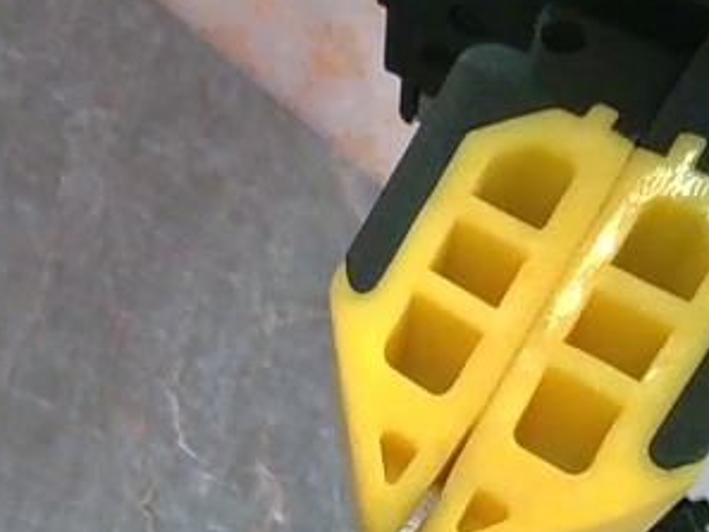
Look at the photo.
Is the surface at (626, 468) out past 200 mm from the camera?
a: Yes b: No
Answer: b
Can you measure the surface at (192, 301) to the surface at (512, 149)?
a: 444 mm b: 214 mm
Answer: a
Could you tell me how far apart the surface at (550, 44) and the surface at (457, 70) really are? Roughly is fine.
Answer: 14 mm.
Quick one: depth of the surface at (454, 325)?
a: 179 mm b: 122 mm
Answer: b
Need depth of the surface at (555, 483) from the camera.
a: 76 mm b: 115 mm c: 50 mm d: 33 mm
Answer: b
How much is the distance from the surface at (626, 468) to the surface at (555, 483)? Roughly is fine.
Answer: 8 mm.
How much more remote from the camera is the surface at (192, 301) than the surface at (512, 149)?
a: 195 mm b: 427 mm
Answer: b
